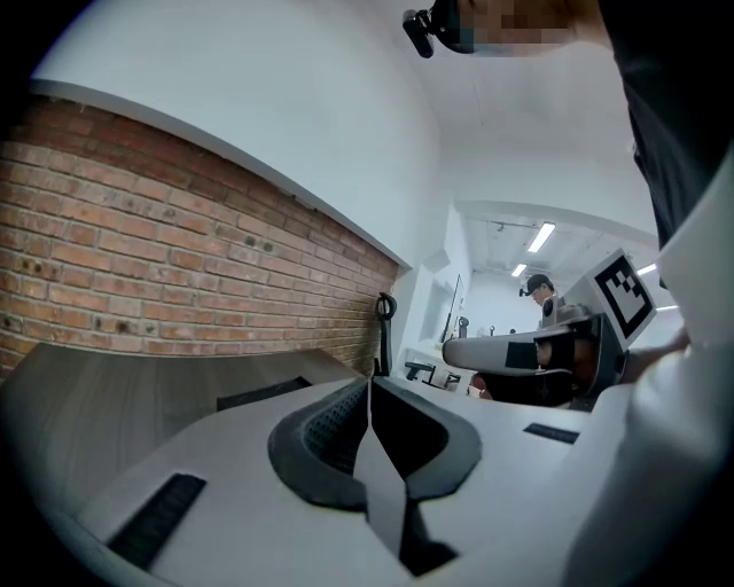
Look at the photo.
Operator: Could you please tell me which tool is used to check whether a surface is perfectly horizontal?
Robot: A spirit level
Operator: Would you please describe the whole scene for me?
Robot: This is a wide, fisheye view of an indoor room, with pale gripper parts and dark pads in the foreground. A brick wall with a smooth, plain section above it fills the left side, beside a surface with a wood-like grain. In the background on the right, a person wearing a cap can be seen in a bright area, and part of another person appears at the top edge.
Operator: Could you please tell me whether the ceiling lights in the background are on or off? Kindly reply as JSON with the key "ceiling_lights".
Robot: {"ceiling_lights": "on"}
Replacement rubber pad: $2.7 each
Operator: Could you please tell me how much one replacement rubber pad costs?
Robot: $2.7 each
Operator: Which would the camera see as farther away: the point seen at 263,394 or the spot at pixel 340,189? Answer in a sentence.
Robot: The spot at pixel 340,189 is further away.
Operator: From the camera's point of view, is the spot at pixel 415,327 or the spot at pixel 413,150 farther away? Answer in a sentence.
Robot: The spot at pixel 415,327, it's more distant.
Operator: Is the distance from the camera to the spot at pixel 348,242 smaller than the distance from the camera to the spot at pixel 255,149? True or false?
Robot: False
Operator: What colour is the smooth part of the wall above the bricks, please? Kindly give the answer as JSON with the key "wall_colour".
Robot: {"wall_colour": "white"}
